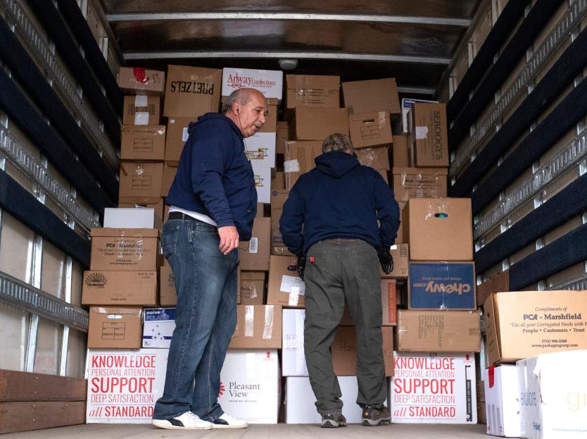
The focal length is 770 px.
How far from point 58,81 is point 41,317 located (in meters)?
1.19

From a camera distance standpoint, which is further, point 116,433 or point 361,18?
point 361,18

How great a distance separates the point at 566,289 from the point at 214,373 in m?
1.56

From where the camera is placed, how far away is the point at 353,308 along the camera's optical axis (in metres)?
3.97

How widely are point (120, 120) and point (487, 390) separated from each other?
322 cm

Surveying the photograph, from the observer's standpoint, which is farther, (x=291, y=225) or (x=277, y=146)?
(x=277, y=146)

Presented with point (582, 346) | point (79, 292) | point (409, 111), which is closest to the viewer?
point (582, 346)

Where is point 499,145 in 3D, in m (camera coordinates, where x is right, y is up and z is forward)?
(1.12, 0.40, 4.18)

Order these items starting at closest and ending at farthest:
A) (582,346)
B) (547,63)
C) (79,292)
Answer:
(582,346)
(547,63)
(79,292)

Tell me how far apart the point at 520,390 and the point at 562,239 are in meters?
0.74

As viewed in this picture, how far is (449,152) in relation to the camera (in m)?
5.32

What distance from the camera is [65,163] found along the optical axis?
393 cm

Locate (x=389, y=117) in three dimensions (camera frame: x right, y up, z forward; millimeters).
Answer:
(653, 694, 5206)

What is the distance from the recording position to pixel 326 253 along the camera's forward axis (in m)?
3.93

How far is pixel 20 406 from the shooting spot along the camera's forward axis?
310 centimetres

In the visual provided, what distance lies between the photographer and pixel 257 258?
4563 mm

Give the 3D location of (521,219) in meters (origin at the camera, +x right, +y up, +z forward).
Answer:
(1.14, 0.00, 3.86)

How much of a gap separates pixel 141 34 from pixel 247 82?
77 cm

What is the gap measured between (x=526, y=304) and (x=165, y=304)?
6.95ft

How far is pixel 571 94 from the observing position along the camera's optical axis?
318 cm

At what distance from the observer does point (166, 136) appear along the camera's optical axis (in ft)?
16.2

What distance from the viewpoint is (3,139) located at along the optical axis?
3093mm
